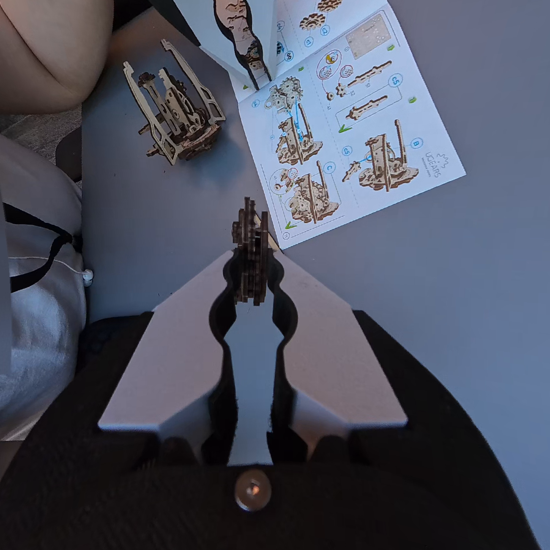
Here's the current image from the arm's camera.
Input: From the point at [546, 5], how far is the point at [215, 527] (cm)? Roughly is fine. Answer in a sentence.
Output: A straight line from the point at [546, 5] to the point at [215, 527] would be 32 cm long.
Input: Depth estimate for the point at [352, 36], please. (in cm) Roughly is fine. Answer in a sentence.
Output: The range from the camera to the point at [352, 36] is 25 cm.
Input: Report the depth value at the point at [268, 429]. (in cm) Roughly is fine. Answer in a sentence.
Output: From where the picture was taken, the point at [268, 429] is about 26 cm away.
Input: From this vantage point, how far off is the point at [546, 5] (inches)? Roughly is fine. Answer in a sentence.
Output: The point at [546, 5] lies at roughly 8 in from the camera.
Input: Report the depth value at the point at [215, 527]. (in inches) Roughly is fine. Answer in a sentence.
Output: In this image, the depth of the point at [215, 527] is roughly 2 in.
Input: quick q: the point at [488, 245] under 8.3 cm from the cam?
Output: no
